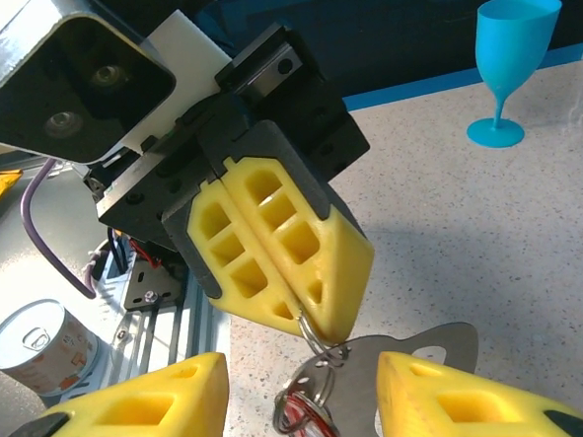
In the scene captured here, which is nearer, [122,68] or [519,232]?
[122,68]

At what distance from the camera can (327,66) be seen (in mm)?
694

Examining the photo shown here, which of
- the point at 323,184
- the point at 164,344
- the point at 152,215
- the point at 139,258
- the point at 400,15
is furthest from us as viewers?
the point at 400,15

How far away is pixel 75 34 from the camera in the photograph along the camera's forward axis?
0.283 feet

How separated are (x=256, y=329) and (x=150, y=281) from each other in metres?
0.15

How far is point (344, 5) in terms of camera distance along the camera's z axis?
0.63 meters

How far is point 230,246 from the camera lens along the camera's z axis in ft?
0.42

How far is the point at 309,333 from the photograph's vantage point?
0.364 feet

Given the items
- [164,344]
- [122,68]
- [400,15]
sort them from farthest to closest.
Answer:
[400,15], [164,344], [122,68]

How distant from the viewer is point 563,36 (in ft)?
2.30

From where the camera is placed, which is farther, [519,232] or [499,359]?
[519,232]

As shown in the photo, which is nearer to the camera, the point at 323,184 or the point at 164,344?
the point at 323,184

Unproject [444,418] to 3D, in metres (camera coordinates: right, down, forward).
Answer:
(0.025, 0.032, 0.061)

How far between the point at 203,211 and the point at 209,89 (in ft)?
0.17

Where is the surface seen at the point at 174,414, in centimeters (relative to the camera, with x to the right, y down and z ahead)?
(-2.0, 3.3, 6.4)

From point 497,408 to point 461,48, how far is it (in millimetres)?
764

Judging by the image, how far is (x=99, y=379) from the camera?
0.39 metres

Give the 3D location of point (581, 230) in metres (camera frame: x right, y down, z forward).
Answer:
(0.310, 0.013, 0.404)

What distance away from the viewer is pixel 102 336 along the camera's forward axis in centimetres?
42.3

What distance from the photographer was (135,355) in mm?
398

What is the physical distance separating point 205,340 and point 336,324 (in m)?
0.32

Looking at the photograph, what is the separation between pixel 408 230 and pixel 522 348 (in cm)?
17.0

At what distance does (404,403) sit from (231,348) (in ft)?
1.11
